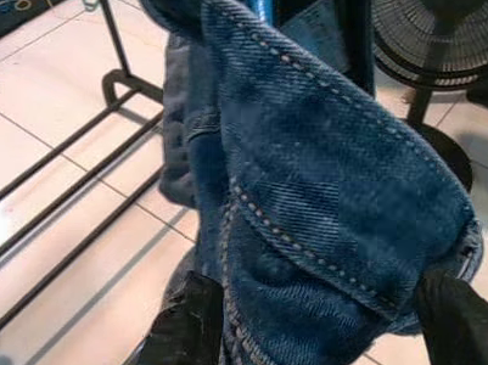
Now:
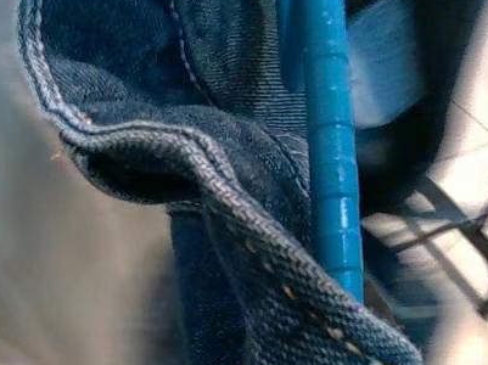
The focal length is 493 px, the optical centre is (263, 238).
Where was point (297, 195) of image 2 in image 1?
moved
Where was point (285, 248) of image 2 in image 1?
moved
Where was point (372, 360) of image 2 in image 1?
on the gripper
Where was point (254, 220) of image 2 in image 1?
moved
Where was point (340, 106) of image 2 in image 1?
moved
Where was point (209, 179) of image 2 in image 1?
moved
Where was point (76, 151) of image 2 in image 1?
on the gripper
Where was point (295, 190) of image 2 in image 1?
moved
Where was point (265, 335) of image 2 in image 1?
on the gripper
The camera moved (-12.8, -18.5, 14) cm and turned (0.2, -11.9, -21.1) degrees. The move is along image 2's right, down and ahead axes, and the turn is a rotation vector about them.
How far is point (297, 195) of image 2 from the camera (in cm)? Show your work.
Same point in image 1: it moved, so can't triangulate
Estimated depth: about 8.8 cm
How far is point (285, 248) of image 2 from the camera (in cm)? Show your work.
Same point in image 1: it moved, so can't triangulate
Estimated depth: about 5.7 cm
